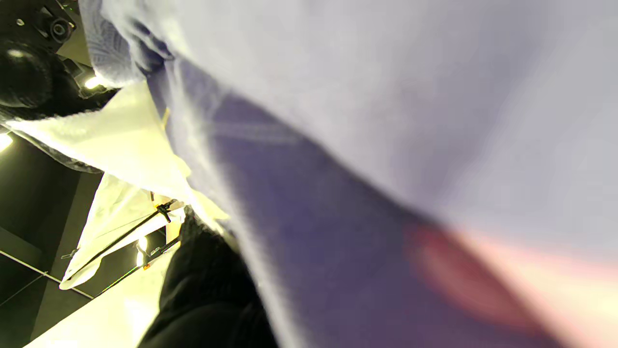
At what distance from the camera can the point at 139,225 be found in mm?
1409

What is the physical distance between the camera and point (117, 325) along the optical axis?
0.81 metres

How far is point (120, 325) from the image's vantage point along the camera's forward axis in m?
0.81

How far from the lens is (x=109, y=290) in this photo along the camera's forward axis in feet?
2.92

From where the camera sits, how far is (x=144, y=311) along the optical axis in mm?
806

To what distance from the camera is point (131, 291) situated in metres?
0.86
